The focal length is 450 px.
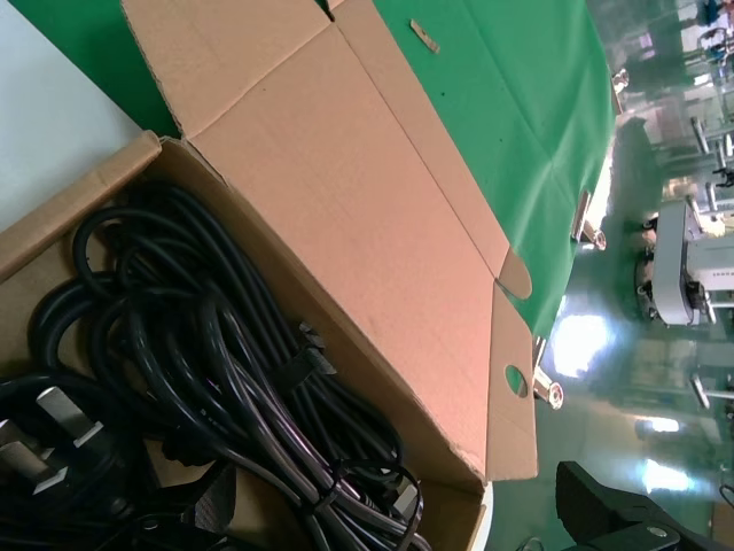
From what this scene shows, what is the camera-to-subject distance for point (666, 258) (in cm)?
304.2

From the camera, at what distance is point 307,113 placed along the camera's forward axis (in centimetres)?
23.0

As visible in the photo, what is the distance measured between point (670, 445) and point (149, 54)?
4414 millimetres

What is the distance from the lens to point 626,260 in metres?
3.102

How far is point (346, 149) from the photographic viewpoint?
0.820 ft

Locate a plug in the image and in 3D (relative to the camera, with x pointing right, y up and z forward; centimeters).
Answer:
(53, 420), at (-10.6, -4.8, 14.9)

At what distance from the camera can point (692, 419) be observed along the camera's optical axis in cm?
388.2

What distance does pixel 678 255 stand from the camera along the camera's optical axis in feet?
9.867

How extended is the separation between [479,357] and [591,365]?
2637mm

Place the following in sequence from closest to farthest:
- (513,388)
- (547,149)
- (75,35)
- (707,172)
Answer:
(75,35), (513,388), (547,149), (707,172)

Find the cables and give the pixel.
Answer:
(219, 378)

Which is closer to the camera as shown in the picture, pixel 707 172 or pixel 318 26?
pixel 318 26

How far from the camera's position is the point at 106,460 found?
0.158 m

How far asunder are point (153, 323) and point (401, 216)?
6.28 inches

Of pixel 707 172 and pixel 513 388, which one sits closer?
pixel 513 388

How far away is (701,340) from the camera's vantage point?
13.223 feet

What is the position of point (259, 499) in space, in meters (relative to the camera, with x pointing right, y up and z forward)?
(-0.055, -0.110, 0.223)

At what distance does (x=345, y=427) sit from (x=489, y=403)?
0.119 meters

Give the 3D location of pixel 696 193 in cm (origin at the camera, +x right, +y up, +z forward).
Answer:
(313.4, 81.3, 425.6)
